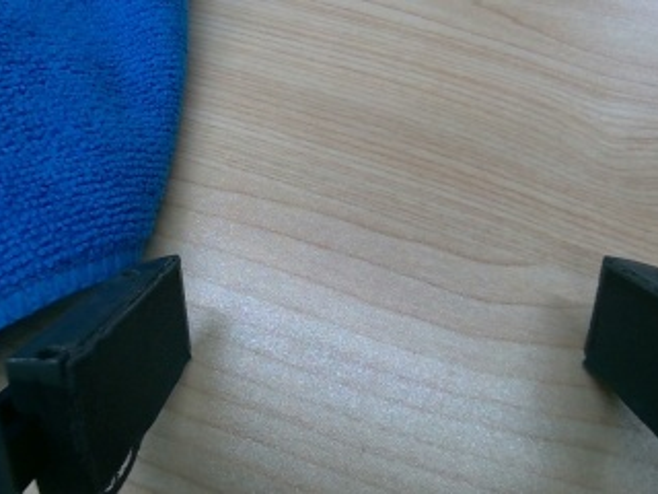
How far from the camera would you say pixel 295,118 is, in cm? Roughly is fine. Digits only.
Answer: 13
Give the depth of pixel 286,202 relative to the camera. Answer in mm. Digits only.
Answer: 117
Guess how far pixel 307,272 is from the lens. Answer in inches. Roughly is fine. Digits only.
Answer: 4
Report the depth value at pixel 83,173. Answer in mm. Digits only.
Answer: 92
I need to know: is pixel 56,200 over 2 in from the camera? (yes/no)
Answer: yes
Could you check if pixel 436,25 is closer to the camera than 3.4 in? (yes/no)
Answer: no
